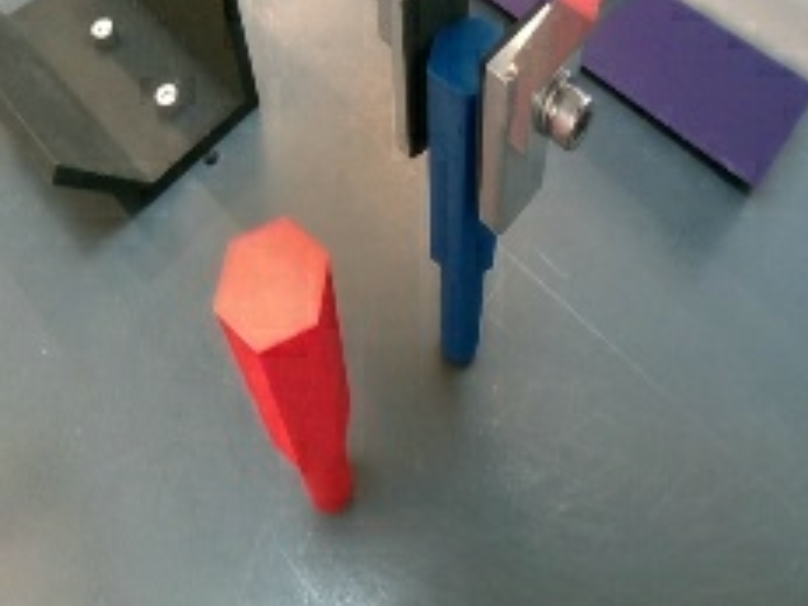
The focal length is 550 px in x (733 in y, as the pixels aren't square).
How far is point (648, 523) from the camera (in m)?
0.188
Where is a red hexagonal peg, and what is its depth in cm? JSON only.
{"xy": [274, 303], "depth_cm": 10.2}
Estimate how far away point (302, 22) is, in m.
0.283
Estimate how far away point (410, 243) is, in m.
0.230
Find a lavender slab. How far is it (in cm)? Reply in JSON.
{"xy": [701, 82], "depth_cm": 23.7}
